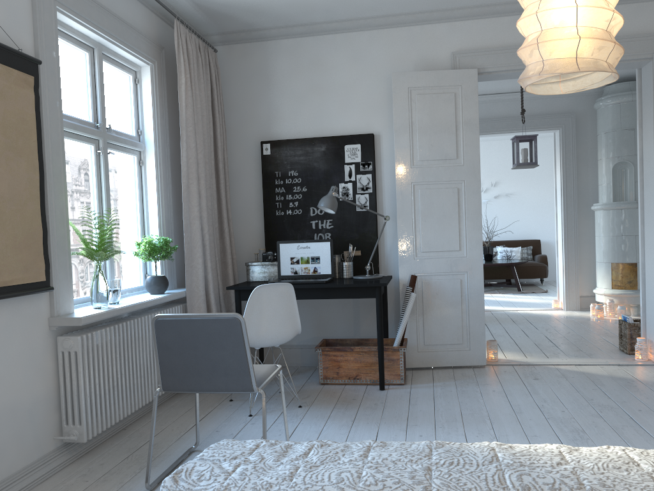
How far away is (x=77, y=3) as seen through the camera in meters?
3.14

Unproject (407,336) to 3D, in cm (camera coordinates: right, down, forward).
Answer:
(64, 64, 450)

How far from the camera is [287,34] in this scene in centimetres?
468

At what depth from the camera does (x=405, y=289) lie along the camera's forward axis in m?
4.48

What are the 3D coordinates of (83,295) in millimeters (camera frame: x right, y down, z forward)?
(-1437, 234, 3339)

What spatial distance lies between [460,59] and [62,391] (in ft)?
11.9

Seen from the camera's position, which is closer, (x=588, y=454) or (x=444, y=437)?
(x=588, y=454)

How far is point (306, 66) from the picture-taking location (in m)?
4.71

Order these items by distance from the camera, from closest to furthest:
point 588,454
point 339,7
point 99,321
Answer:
point 588,454, point 99,321, point 339,7

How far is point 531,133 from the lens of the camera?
741cm

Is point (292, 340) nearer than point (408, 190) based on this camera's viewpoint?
No

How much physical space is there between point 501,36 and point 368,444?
13.0 feet

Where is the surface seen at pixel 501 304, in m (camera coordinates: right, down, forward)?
(2.50, 0.70, 8.12)

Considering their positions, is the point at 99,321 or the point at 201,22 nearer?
the point at 99,321

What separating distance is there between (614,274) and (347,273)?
398 cm

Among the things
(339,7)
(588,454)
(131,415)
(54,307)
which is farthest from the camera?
(339,7)

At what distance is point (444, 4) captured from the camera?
4.32 metres

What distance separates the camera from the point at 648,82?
4342mm

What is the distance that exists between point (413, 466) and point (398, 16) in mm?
4027

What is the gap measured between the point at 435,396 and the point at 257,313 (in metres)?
1.32

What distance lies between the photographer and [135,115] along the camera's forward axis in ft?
13.0

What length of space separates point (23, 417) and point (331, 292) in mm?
2063

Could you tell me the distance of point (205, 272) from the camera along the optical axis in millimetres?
4185
